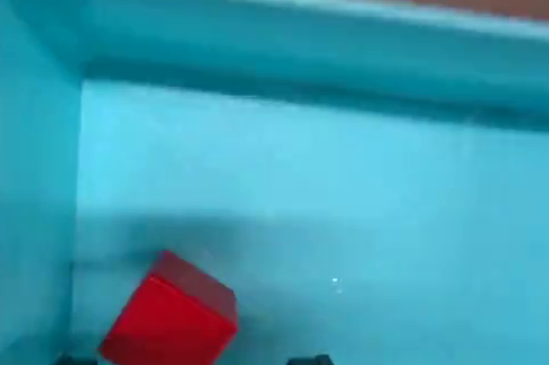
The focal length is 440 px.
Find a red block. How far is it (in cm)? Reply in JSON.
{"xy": [169, 323], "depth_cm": 19.8}
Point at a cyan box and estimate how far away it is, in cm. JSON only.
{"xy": [367, 213], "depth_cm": 24.3}
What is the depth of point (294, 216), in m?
0.242
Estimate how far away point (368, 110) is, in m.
0.233
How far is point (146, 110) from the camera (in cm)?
22.9
